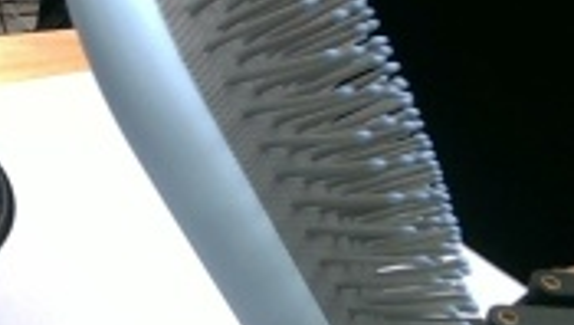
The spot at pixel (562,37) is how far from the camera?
114.9 centimetres.
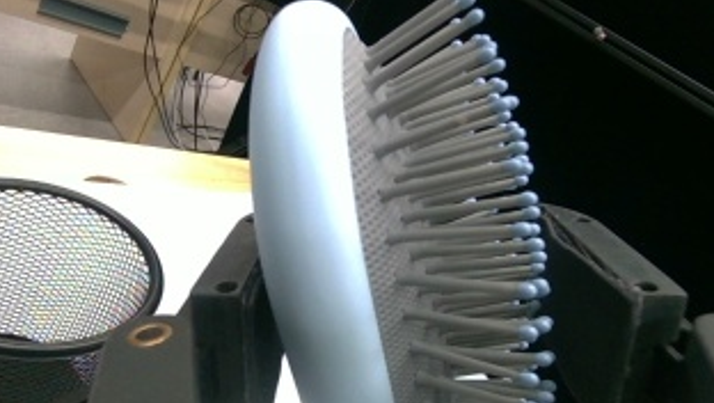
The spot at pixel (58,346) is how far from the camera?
15.6 centimetres.
